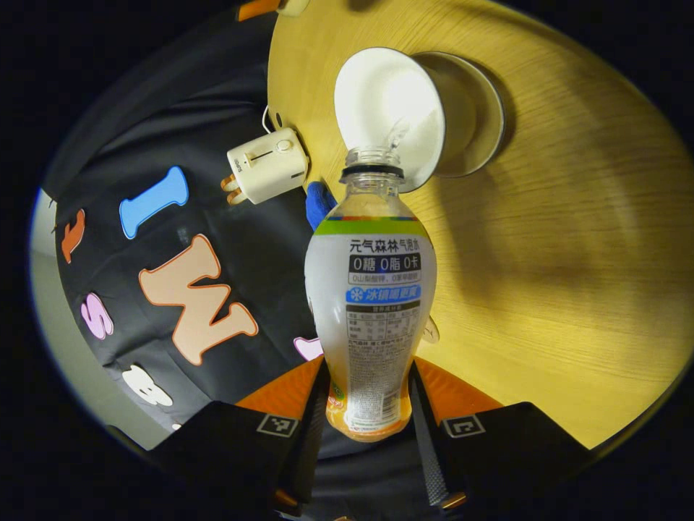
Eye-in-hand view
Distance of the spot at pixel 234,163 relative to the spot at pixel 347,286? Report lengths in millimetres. Around 451 millimetres, point to point.
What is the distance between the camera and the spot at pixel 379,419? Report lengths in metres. Roughly 0.105 metres.
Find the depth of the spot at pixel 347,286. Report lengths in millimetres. I'd say 82 millimetres.
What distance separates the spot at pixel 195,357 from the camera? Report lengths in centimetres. Somewhere near 58.3 centimetres.
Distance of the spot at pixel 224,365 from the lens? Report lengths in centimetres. 61.0 centimetres.
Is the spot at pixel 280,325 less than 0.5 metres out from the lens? No
